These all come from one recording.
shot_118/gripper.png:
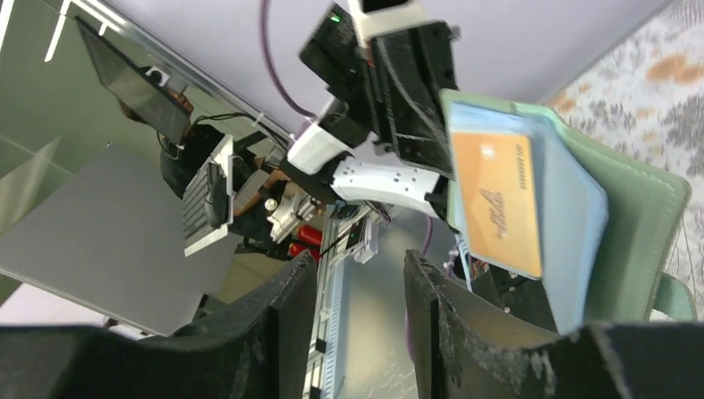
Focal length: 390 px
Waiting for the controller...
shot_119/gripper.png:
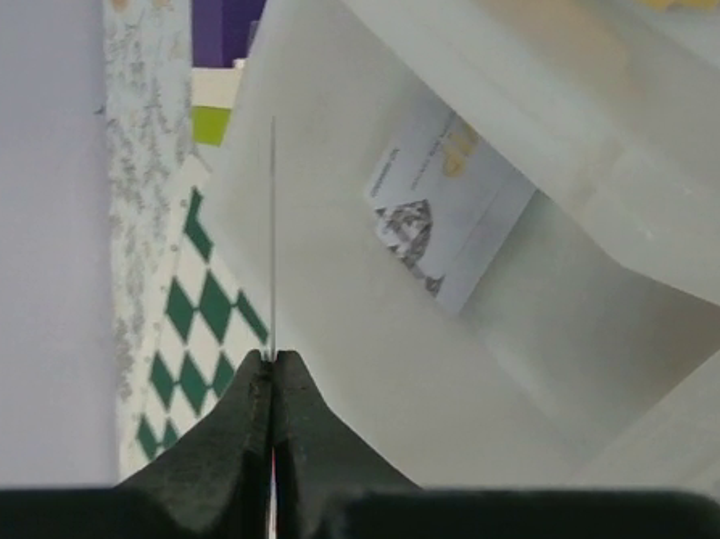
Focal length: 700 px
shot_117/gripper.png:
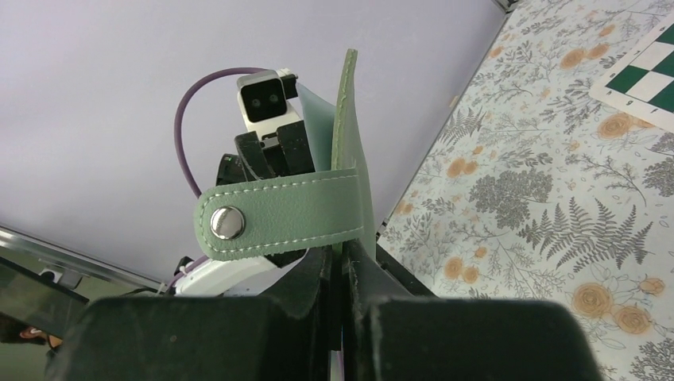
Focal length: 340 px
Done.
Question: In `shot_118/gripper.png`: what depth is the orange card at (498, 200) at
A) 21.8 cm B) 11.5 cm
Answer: A)

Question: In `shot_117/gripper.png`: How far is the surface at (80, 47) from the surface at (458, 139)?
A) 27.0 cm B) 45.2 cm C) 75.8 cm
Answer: C)

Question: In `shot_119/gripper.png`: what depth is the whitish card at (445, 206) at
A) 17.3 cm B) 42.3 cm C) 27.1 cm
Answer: C)

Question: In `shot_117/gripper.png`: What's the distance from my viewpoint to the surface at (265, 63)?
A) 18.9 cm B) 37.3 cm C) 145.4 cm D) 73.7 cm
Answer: D)

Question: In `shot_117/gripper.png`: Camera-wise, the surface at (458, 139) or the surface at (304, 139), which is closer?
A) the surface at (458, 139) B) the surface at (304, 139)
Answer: B)

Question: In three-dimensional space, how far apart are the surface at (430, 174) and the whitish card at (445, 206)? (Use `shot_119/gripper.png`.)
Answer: 1.4 cm.

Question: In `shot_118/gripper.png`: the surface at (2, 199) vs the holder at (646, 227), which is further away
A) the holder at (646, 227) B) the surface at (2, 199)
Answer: B)

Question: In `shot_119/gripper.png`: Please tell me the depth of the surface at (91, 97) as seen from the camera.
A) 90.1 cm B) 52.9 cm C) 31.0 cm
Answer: B)

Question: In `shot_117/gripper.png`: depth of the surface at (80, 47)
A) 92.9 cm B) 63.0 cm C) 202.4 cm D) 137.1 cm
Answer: B)

